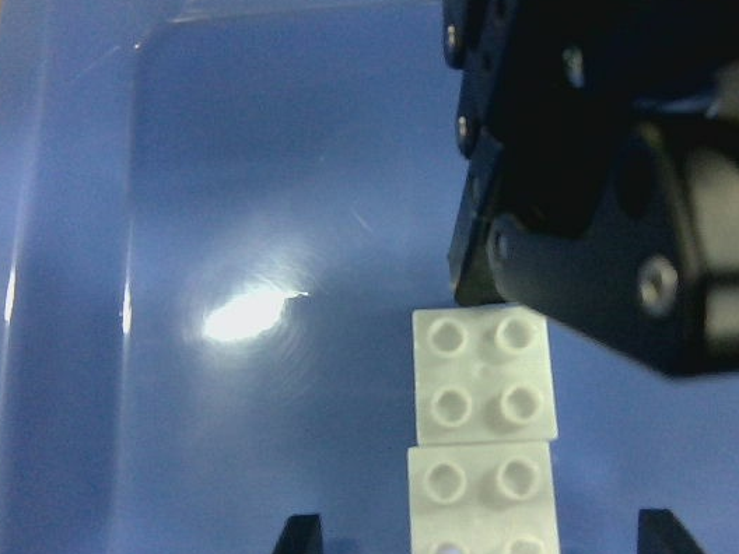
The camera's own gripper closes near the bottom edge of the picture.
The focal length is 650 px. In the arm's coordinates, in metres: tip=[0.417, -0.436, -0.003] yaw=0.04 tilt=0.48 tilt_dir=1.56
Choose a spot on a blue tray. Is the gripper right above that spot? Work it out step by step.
Blue tray: at (223, 171)
Spot straight below the gripper: (477, 537)
Error right in the picture ≈ -0.071 m
Error up in the picture ≈ 0.104 m
Picture right, in the arm's axes = (cos(yaw), sin(yaw)) = (cos(0.04), sin(0.04)) = (0.999, 0.040)
Picture up, in the arm's axes = (-sin(yaw), cos(yaw)) = (-0.040, 0.999)
Move = error right * picture right + error up * picture up = -0.071 * (0.999, 0.040) + 0.104 * (-0.040, 0.999) = (-0.075, 0.101) m
Goal = tip + move = (0.417, -0.436) + (-0.075, 0.101) = (0.342, -0.335) m
Distance to move = sqrt((-0.075)^2 + 0.101^2) = 0.126 m
Lined up (within 0.02 m)? 0.126 >= 0.02, so no
